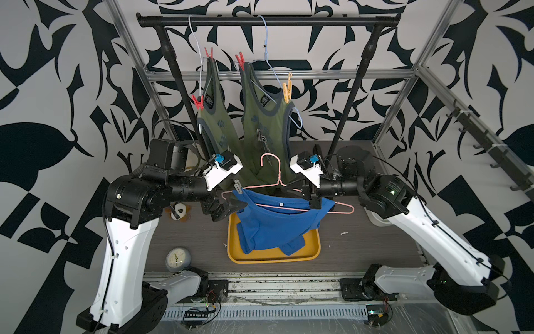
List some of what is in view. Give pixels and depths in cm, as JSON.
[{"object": "blue wire hanger", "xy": [295, 115], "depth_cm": 115.8}, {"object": "small round clock", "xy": [177, 259], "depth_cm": 78.7}]
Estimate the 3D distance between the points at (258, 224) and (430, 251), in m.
0.54
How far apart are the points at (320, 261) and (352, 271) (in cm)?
12.2
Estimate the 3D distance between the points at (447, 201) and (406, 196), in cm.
53.9
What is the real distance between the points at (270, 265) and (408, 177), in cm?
76.5
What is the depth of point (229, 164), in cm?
43.2
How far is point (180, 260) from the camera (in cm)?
78.5
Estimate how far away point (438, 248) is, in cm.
40.7
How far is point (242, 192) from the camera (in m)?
0.63
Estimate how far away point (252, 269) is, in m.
0.81
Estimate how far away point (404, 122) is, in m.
1.03
